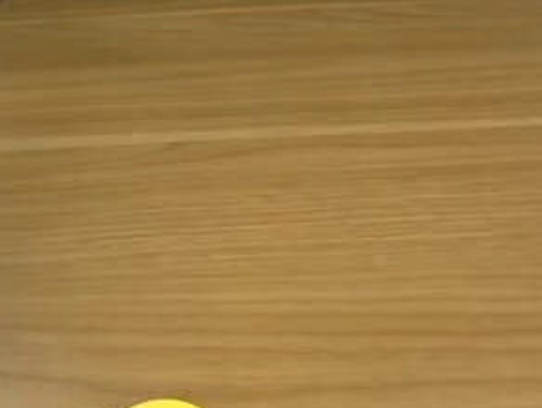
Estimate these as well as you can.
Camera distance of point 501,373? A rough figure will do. 11 in
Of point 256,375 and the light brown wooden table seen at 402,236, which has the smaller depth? point 256,375
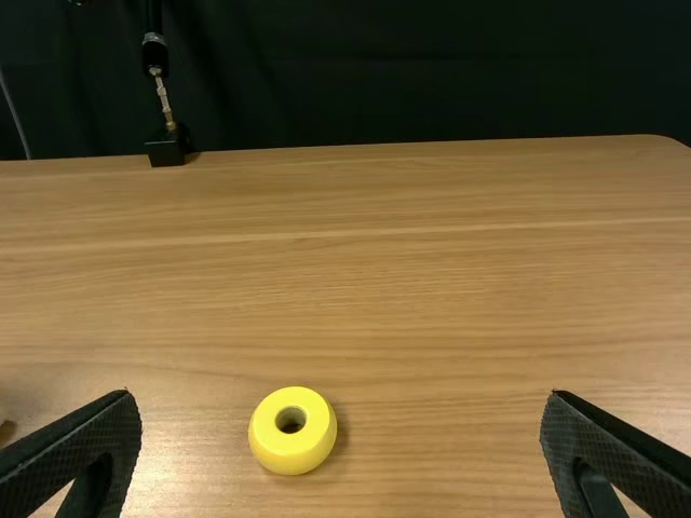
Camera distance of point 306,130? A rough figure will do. 28 in
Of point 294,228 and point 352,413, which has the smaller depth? point 352,413
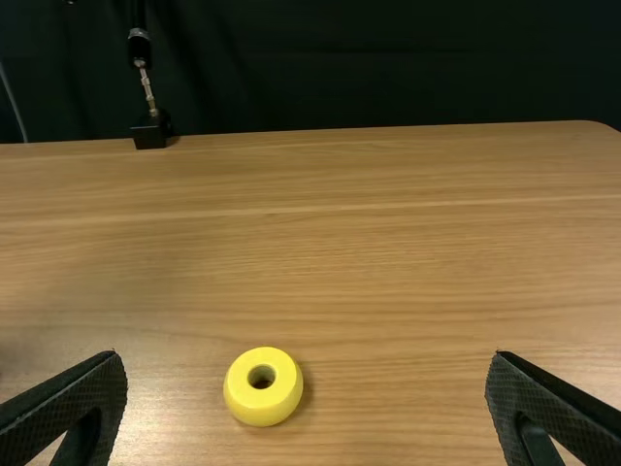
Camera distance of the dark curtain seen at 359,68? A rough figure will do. 26 in
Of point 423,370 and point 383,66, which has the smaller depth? point 423,370
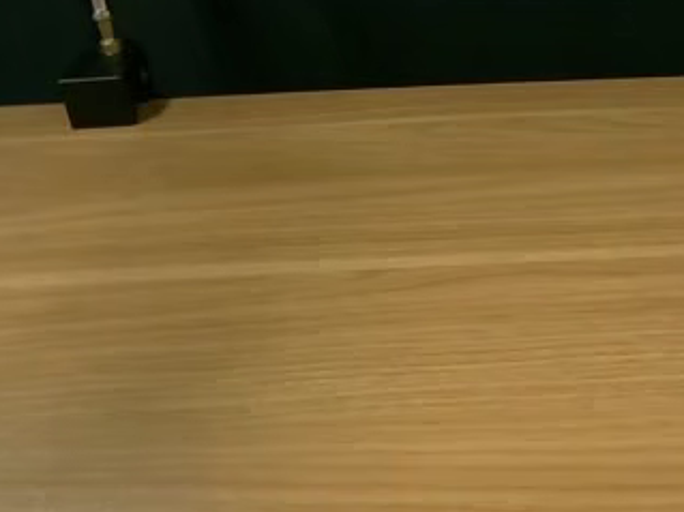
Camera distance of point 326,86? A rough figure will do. 29 in
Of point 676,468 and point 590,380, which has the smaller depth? point 676,468
